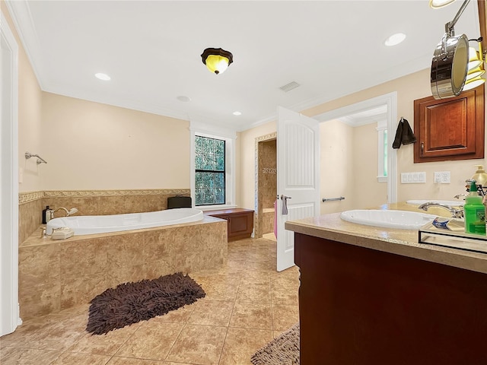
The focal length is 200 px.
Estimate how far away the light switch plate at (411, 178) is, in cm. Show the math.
Opposite edges: (400, 178), (425, 177)
Real size ≈ 26.2 cm
Apparent size = √((425 - 400)² + (178 - 177)²) = 25 px
Distance from the camera = focal length × real size / apparent size = 200 × 26.2 / 25 = 209.6 cm
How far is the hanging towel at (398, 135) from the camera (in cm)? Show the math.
Opposite edges: (403, 118), (395, 149)
Real size ≈ 33.9 cm
Apparent size = √((403 - 395)² + (149 - 118)²) = 32 px
Distance from the camera = focal length × real size / apparent size = 200 × 33.9 / 32 = 211.9 cm
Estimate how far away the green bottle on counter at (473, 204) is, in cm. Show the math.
Opposite edges: (472, 179), (476, 234)
Real size ≈ 15.9 cm
Apparent size = √((476 - 472)² + (234 - 179)²) = 55 px
Distance from the camera = focal length × real size / apparent size = 200 × 15.9 / 55 = 57.8 cm
